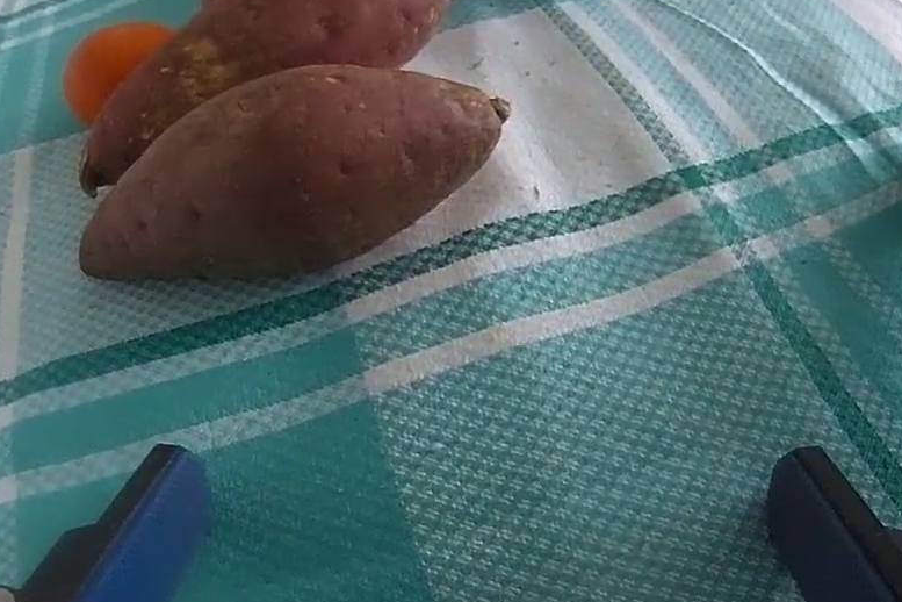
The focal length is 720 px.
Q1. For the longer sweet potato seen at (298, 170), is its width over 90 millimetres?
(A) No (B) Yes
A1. (A) No

